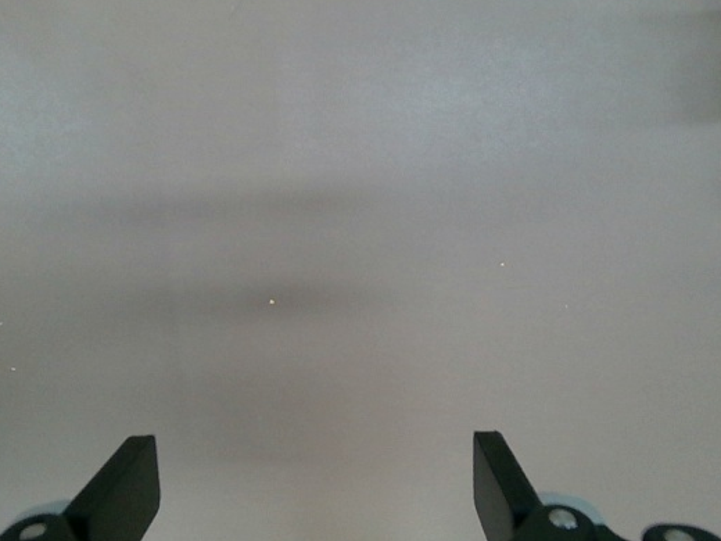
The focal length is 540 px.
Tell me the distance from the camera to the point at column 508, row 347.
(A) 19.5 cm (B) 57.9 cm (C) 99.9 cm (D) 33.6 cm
(B)
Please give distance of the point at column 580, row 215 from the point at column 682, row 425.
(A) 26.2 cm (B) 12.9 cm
(A)
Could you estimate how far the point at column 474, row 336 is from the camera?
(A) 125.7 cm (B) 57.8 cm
(B)
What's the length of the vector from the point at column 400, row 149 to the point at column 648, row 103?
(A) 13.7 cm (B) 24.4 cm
(B)
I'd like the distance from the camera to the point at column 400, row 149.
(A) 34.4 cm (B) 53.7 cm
(B)
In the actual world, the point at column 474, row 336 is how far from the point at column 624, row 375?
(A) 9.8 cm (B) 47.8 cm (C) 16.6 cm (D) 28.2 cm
(C)
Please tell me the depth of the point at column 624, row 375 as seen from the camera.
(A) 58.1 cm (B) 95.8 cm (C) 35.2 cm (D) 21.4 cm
(A)
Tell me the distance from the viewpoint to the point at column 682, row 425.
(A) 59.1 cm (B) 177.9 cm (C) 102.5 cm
(A)
